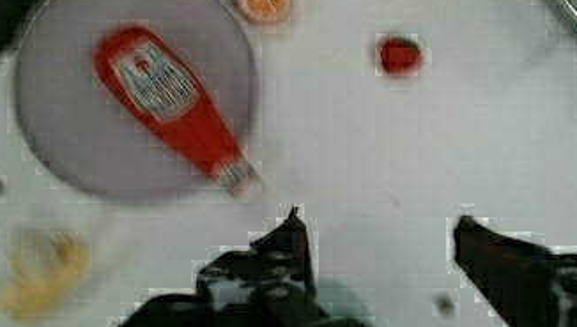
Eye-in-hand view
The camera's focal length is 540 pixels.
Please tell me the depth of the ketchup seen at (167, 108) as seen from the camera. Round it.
21 inches.
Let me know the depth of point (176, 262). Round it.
23 inches.
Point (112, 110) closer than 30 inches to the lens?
Yes.
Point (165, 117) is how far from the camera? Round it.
21 inches.
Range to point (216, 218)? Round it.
23 inches.
